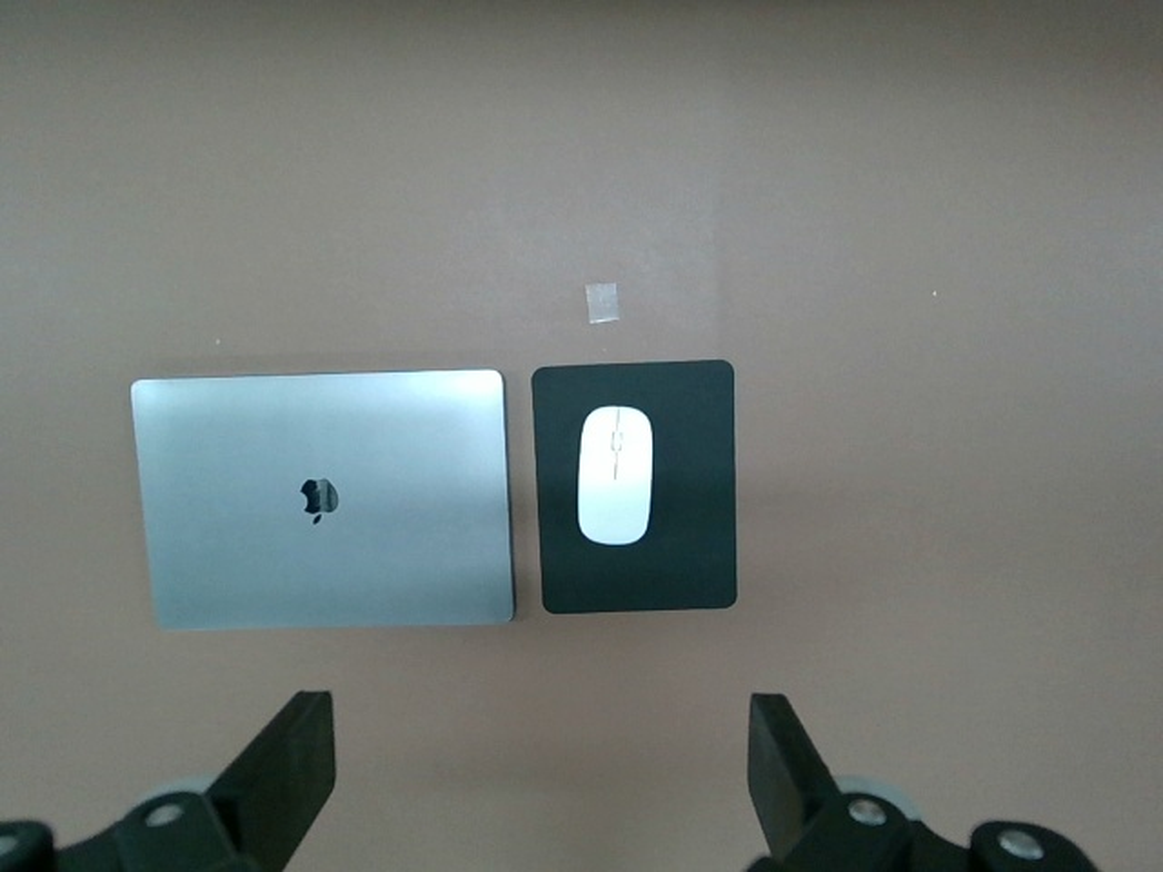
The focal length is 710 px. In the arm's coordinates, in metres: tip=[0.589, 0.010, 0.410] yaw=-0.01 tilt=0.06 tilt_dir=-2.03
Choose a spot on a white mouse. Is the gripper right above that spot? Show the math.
White mouse: at (615, 464)
Spot straight below the gripper: (588, 446)
Gap right in the picture ≈ 0.021 m
Gap up in the picture ≈ -0.015 m
Picture right, in the arm's axes = (cos(yaw), sin(yaw)) = (cos(-0.01), sin(-0.01)) = (1.000, -0.010)
Picture up, in the arm's axes = (-sin(yaw), cos(yaw)) = (0.010, 1.000)
Move = gap right × picture right + gap up × picture up = 0.021 × (1.000, -0.010) + (-0.015) × (0.010, 1.000) = (0.021, -0.015) m
New position = tip + move = (0.589, 0.010) + (0.021, -0.015) = (0.610, -0.005) m
Distance to move = √(0.021² + (-0.015)²) = 0.026 m
Lined up (within 0.02 m)? 0.026 ≥ 0.02, so no
